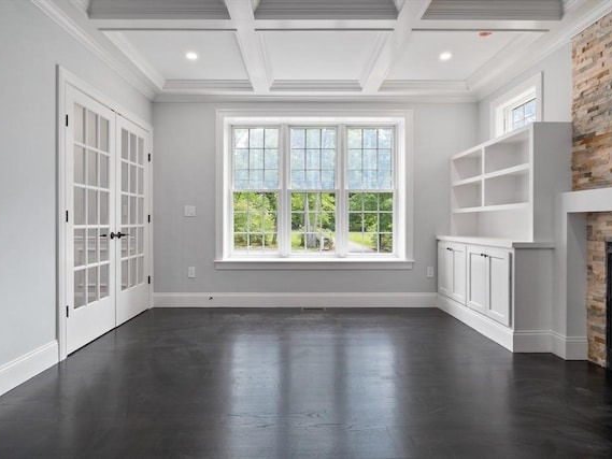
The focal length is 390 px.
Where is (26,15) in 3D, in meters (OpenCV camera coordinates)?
(-1.86, -1.42, 2.59)

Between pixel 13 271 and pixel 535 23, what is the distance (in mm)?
4130

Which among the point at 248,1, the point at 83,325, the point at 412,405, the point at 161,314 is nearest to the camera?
the point at 412,405

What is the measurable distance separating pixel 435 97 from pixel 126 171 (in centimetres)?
373

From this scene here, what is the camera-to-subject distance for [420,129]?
16.3ft

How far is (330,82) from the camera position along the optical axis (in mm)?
4595

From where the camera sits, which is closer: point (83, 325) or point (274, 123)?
point (83, 325)

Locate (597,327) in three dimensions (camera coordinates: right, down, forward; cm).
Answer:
(219, 74, 301)

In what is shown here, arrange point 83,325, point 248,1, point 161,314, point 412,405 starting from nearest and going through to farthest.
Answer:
point 412,405
point 248,1
point 83,325
point 161,314

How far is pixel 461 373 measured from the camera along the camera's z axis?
280 centimetres

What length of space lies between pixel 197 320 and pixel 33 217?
2.02 meters

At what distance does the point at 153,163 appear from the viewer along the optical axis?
192 inches

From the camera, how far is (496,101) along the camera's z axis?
4.47 meters

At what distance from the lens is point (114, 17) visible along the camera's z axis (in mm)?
3007

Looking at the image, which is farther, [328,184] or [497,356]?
[328,184]

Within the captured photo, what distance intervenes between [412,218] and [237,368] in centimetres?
301

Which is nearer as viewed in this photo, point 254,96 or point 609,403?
point 609,403

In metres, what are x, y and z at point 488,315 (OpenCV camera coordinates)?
(1.69, 0.79, 3.66)

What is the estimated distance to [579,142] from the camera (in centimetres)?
314

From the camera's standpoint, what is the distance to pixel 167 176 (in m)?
4.90

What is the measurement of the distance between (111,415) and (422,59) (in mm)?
4015

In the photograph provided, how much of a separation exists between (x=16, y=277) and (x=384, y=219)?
3964 millimetres

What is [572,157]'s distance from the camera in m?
3.22
